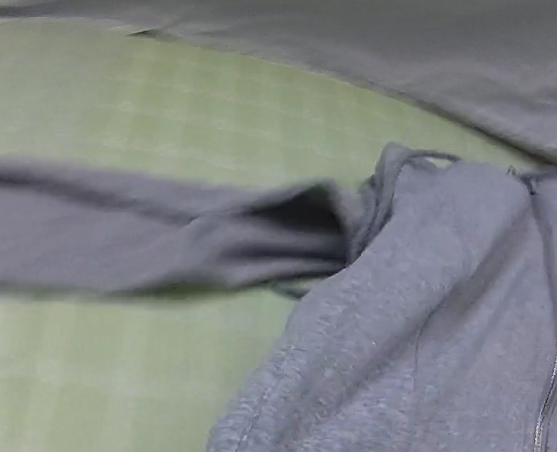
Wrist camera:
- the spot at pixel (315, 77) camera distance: 0.509 meters
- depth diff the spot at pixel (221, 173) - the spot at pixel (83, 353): 0.122 meters
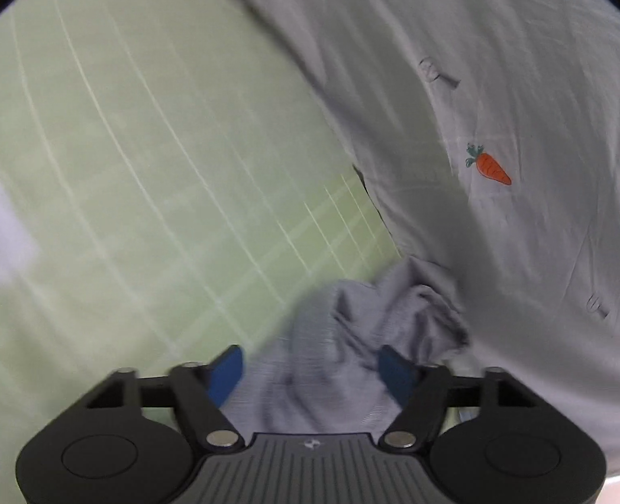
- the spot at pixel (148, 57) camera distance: 0.185 meters
